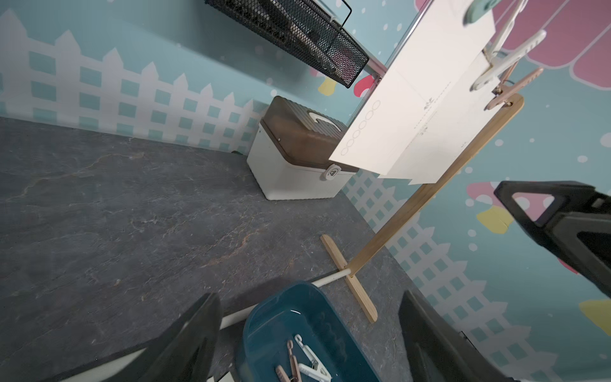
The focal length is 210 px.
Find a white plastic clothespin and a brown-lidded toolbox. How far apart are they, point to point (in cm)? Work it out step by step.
White plastic clothespin: pixel (319, 368), depth ≈ 33.7 cm
Brown-lidded toolbox: pixel (298, 138), depth ≈ 49.8 cm
Offset across the image ≈ 37.6 cm
Depth offset = 49.8 - 33.7 = 16.1 cm
Distance = √(offset across the image² + depth offset²) = √(37.6² + 16.1²) = 40.9 cm
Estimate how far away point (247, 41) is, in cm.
52.7
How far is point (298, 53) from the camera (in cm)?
43.0
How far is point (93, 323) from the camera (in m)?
0.25
